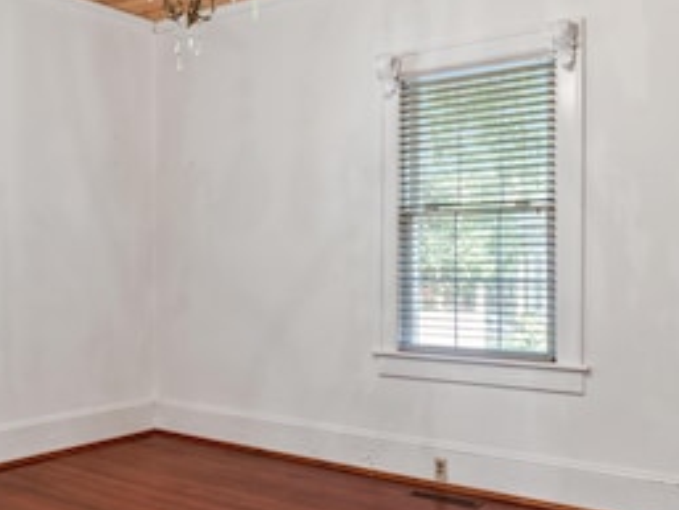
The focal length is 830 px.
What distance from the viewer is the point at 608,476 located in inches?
169

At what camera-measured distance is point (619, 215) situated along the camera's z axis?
4367 mm

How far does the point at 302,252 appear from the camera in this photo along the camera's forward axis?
214 inches

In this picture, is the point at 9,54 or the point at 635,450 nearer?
the point at 635,450

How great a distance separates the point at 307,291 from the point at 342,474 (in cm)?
118

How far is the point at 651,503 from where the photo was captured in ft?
13.7

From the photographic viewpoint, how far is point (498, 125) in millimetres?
4735

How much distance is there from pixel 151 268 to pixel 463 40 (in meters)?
2.79

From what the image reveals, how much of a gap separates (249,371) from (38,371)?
141 centimetres

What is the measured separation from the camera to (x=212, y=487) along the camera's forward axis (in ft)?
15.2

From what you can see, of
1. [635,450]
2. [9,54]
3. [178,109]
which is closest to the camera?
[635,450]

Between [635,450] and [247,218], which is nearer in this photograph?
[635,450]

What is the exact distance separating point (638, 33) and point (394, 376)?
226cm

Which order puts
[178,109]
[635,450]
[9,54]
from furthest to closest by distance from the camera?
[178,109]
[9,54]
[635,450]

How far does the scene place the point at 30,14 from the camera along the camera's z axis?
5.23 meters

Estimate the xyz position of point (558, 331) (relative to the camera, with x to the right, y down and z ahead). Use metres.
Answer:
(1.14, 0.41, 4.49)

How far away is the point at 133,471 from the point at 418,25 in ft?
10.4

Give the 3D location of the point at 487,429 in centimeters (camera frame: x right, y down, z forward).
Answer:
(81, 98, 468)

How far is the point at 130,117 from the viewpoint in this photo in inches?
235

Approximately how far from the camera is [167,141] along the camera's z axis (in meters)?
6.13

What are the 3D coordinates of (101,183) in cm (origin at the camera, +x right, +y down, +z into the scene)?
(-168, -50, 572)

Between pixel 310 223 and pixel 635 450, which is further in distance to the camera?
pixel 310 223

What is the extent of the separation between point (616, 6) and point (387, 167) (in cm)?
148
